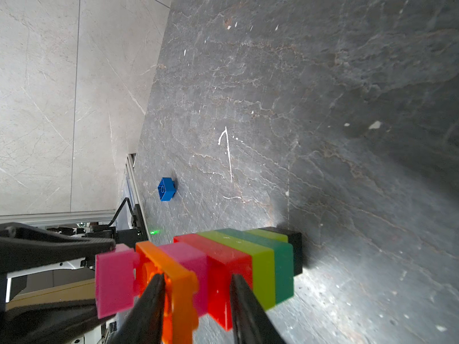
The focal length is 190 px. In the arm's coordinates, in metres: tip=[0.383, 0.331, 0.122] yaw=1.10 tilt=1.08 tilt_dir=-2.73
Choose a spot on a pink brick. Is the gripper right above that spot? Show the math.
Pink brick: pixel (114, 283)
Spot straight below the gripper: (202, 282)
Offset right in the image: about -0.053 m
Offset up in the image: about -0.011 m
Image right, in the arm's axes = (cos(yaw), sin(yaw)) = (cos(1.10), sin(1.10)) = (0.454, 0.891)
Image up, in the arm's axes = (-sin(yaw), cos(yaw)) = (-0.891, 0.454)
Move = offset right * image right + offset up * image up = -0.053 * (0.454, 0.891) + (-0.011) * (-0.891, 0.454) = (-0.014, -0.052) m
New position = tip + move = (0.383, 0.331) + (-0.014, -0.052) = (0.369, 0.279) m
Length of the move = sqrt((-0.014)^2 + (-0.052)^2) = 0.054 m
Lined up (within 0.02 m)? 0.054 >= 0.02, so no
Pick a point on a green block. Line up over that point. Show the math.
Green block: pixel (260, 262)
Spot straight below the gripper: (202, 282)
Offset right in the image: about -0.001 m
Offset up in the image: about 0.002 m
Image right, in the arm's axes = (cos(yaw), sin(yaw)) = (cos(1.10), sin(1.10)) = (0.454, 0.891)
Image up, in the arm's axes = (-sin(yaw), cos(yaw)) = (-0.891, 0.454)
Move = offset right * image right + offset up * image up = -0.001 * (0.454, 0.891) + 0.002 * (-0.891, 0.454) = (-0.002, 0.000) m
New position = tip + move = (0.383, 0.331) + (-0.002, 0.000) = (0.381, 0.331) m
Length of the move = sqrt((-0.002)^2 + 0.000^2) = 0.002 m
Lined up to begin with (within 0.02 m)? 0.002 < 0.02, so yes
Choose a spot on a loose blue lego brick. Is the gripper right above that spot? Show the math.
Loose blue lego brick: pixel (166, 189)
Spot straight below the gripper: (202, 282)
Offset right in the image: about -0.255 m
Offset up in the image: about 0.055 m
Image right, in the arm's axes = (cos(yaw), sin(yaw)) = (cos(1.10), sin(1.10)) = (0.454, 0.891)
Image up, in the arm's axes = (-sin(yaw), cos(yaw)) = (-0.891, 0.454)
Move = offset right * image right + offset up * image up = -0.255 * (0.454, 0.891) + 0.055 * (-0.891, 0.454) = (-0.165, -0.202) m
New position = tip + move = (0.383, 0.331) + (-0.165, -0.202) = (0.218, 0.129) m
Length of the move = sqrt((-0.165)^2 + (-0.202)^2) = 0.261 m
Lined up (within 0.02 m)? 0.261 >= 0.02, so no
